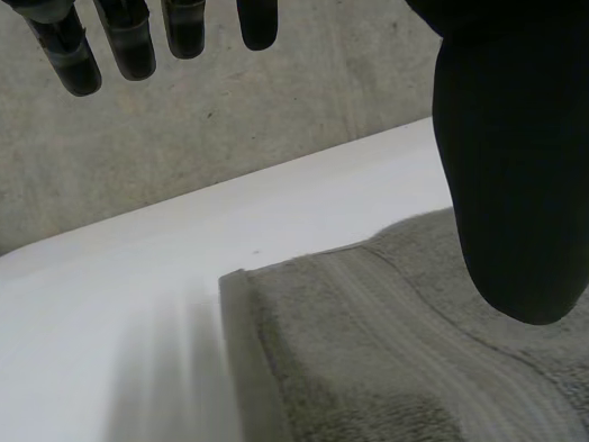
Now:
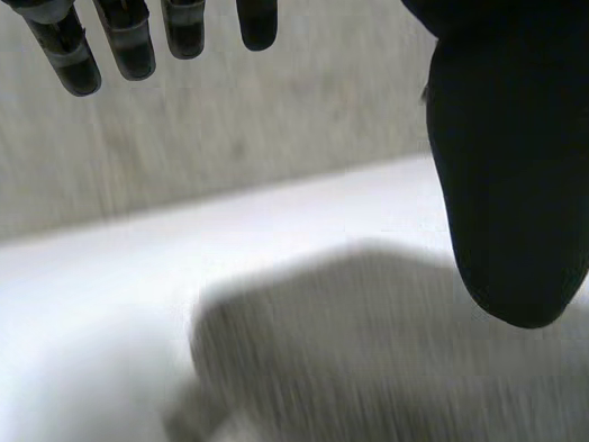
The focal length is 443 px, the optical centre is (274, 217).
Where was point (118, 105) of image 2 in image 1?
[356, 30]
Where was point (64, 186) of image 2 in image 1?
[316, 111]
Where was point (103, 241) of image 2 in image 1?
[361, 153]
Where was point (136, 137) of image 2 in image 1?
[372, 60]
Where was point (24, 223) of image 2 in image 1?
[286, 146]
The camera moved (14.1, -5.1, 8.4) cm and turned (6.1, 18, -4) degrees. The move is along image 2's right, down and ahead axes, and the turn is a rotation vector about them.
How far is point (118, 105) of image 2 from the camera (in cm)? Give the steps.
Match in image 1: (356, 30)
Lens distortion: small
With the camera's turn undone = (356, 30) rotated by (-6.1, -18, 4) degrees = (226, 87)
Shift in x = 226 - 118 = 108 px
Pixels from centre = 226 - 274 = -48 px
Depth = (focal length * move right - pixels from centre * move ahead) / shift = (443 * 14.1 - (-48) * 8.4) / 108 = (6246.3 - (-403.2)) / 108 = 6649.5 / 108 = 61.6 cm
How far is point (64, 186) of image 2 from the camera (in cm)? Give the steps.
Match in image 1: (316, 111)
Lens distortion: small
With the camera's turn undone = (316, 111) rotated by (-6.1, -18, 4) degrees = (181, 157)
Shift in x = 181 - 64 = 117 px
Pixels from centre = 181 - 274 = -93 px
Depth = (focal length * move right - pixels from centre * move ahead) / shift = (443 * 14.1 - (-93) * 8.4) / 117 = (6246.3 - (-781.2)) / 117 = 7027.5 / 117 = 60.1 cm
